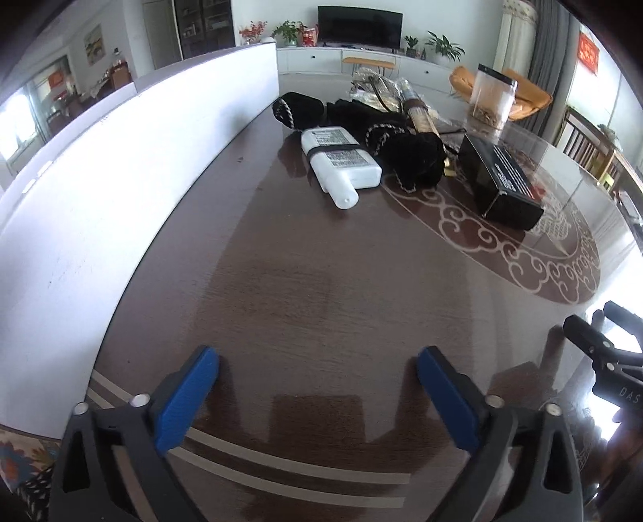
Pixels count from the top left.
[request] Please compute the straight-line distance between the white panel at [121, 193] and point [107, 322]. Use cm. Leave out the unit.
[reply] 9.1
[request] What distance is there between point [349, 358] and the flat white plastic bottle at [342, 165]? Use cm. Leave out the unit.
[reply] 13.9
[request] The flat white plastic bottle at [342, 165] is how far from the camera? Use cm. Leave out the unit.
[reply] 17.5
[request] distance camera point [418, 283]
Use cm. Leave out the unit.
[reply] 13.9
